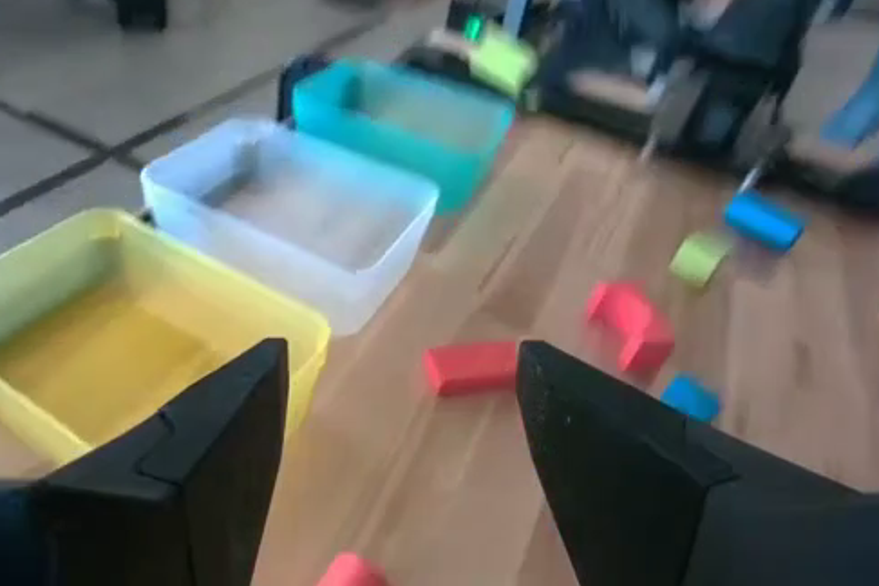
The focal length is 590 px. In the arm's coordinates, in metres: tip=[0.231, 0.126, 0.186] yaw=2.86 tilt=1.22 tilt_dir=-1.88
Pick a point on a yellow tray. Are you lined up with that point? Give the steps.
Yellow tray: at (80, 328)
Going straight down, the gripper lands: below the picture
Gap right in the picture ≈ -0.174 m
Gap up in the picture ≈ 0.187 m
Picture right, in the arm's axes = (cos(yaw), sin(yaw)) = (cos(2.86), sin(2.86)) = (-0.961, 0.278)
Picture up, in the arm's axes = (-sin(yaw), cos(yaw)) = (-0.278, -0.961)
Move = gap right * picture right + gap up * picture up = -0.174 * (-0.961, 0.278) + 0.187 * (-0.278, -0.961) = (0.115, -0.228) m
Target = tip + move = (0.231, 0.126) + (0.115, -0.228) = (0.346, -0.102) m
Length of the move = sqrt(0.115^2 + (-0.228)^2) = 0.255 m
Lined up (within 0.02 m)? 0.255 >= 0.02, so no
